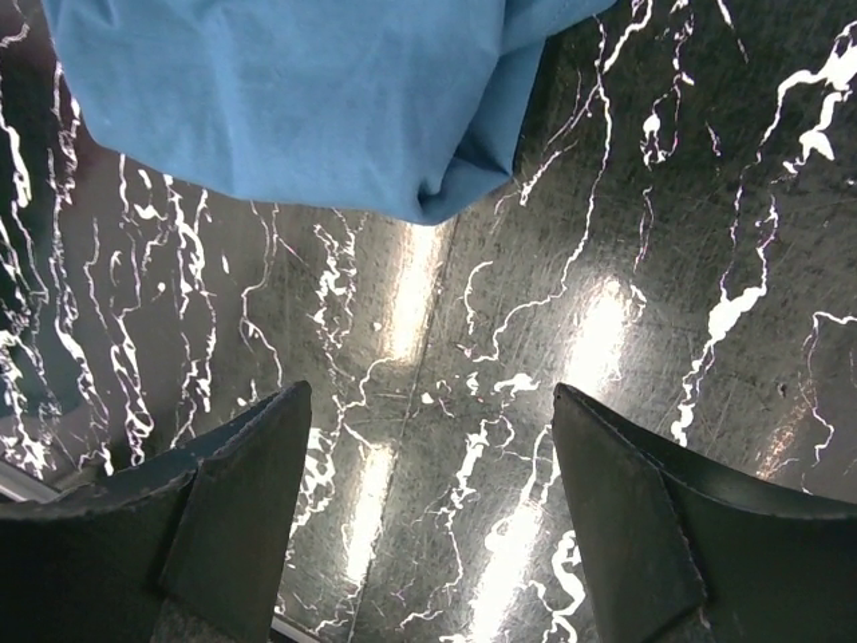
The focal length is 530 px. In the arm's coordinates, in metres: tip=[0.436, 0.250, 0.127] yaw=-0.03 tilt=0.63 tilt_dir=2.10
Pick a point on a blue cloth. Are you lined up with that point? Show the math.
Blue cloth: at (382, 106)
Going straight down, the gripper lands at: (518, 289)
Error right in the picture ≈ -0.045 m
Error up in the picture ≈ 0.081 m
Picture right, in the arm's axes = (cos(yaw), sin(yaw)) = (cos(-0.03), sin(-0.03)) = (1.000, -0.030)
Picture up, in the arm's axes = (-sin(yaw), cos(yaw)) = (0.030, 1.000)
Move = error right · picture right + error up · picture up = -0.045 · (1.000, -0.030) + 0.081 · (0.030, 1.000) = (-0.043, 0.082) m
New position = tip + move = (0.436, 0.250) + (-0.043, 0.082) = (0.393, 0.332) m
Length of the move = √((-0.043)² + 0.082²) = 0.093 m
Lined up (within 0.02 m)? 0.093 ≥ 0.02, so no
